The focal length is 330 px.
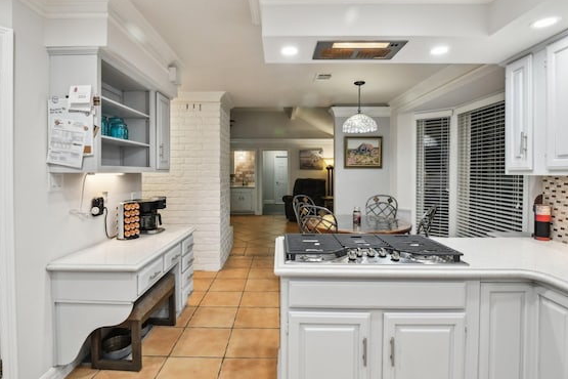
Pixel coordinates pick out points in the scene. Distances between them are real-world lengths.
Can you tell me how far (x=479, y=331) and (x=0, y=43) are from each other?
9.11ft

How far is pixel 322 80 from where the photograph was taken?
376cm

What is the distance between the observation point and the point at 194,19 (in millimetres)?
2271

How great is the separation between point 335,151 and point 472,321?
12.7 feet

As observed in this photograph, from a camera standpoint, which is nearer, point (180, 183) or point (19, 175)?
point (19, 175)

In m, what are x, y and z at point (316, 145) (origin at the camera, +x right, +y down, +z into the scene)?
(0.96, -1.30, 9.73)

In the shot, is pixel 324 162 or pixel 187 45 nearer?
pixel 187 45

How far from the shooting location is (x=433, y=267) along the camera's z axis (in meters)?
1.62

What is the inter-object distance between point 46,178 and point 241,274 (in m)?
2.76

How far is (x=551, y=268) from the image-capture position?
1.65 meters

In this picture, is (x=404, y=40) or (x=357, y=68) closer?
(x=404, y=40)

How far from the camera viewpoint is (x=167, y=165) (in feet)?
10.2

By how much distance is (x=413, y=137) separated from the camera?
4.59m

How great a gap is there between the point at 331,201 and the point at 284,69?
245 inches

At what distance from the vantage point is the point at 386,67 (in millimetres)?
3323

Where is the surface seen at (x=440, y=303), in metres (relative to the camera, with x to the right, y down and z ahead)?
(0.75, 0.55, 1.62)

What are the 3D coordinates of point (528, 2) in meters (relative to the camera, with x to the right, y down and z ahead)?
(1.15, -0.88, 1.55)

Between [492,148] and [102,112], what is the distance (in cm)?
376

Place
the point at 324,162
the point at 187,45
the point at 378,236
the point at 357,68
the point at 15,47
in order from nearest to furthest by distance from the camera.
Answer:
the point at 15,47, the point at 378,236, the point at 187,45, the point at 357,68, the point at 324,162

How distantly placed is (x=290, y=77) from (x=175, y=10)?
1.67m

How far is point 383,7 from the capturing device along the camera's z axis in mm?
1798

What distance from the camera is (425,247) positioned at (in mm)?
1871

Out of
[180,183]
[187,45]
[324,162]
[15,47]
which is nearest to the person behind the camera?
[15,47]
